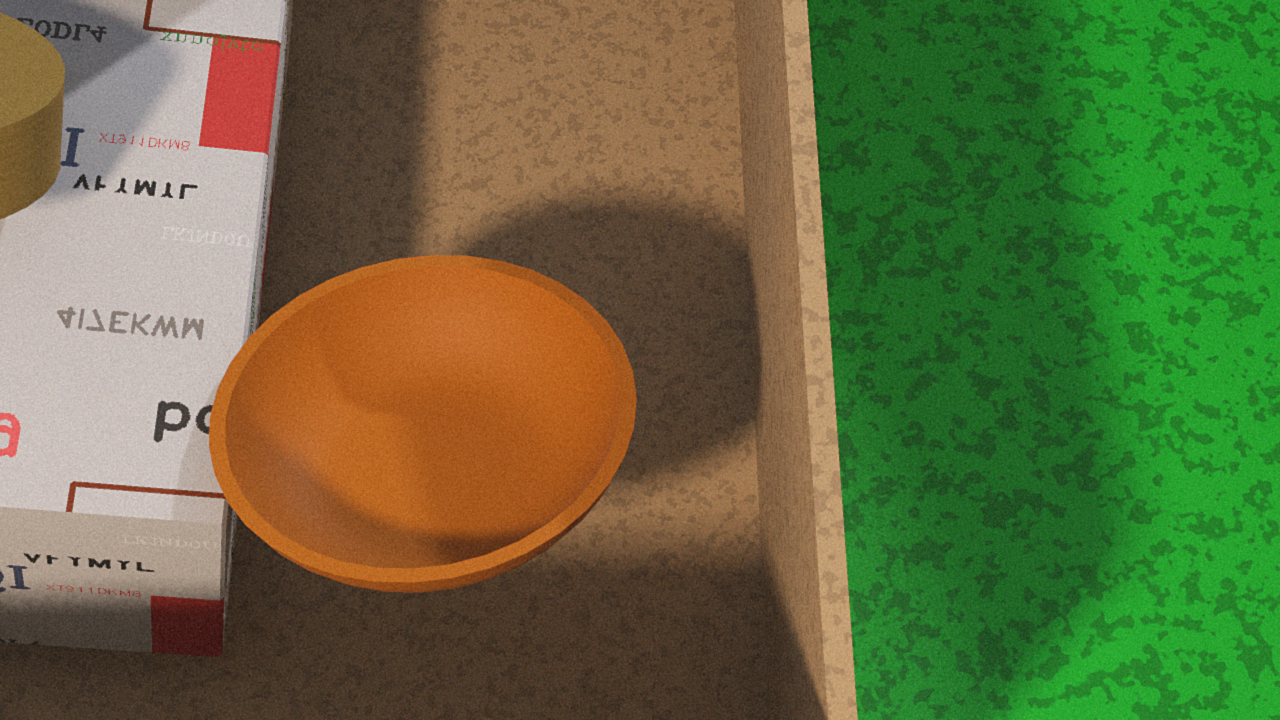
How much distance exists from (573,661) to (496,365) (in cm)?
7.1

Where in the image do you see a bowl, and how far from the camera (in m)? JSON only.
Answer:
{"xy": [423, 422], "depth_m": 0.429}

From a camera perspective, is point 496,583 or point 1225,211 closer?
point 496,583

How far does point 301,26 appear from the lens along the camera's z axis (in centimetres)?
55.1

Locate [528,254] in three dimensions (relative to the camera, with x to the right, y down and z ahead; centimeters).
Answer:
(-2.6, -2.5, 51.7)

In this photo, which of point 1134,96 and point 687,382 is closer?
point 687,382

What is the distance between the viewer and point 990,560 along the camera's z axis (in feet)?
1.578

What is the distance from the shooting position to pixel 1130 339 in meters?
0.510

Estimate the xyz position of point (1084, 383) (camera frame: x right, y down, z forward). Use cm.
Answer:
(10.2, 0.5, 50.4)

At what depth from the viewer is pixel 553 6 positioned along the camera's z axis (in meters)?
0.555

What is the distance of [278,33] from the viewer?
1.537 ft

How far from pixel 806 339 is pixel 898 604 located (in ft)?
0.405

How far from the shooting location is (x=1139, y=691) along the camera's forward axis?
466 mm

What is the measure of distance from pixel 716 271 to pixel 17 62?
0.171m

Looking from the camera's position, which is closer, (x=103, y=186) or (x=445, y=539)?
(x=445, y=539)

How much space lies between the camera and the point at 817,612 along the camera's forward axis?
35.0 cm

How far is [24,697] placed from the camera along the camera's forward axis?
0.460 m

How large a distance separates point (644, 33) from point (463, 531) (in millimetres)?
183
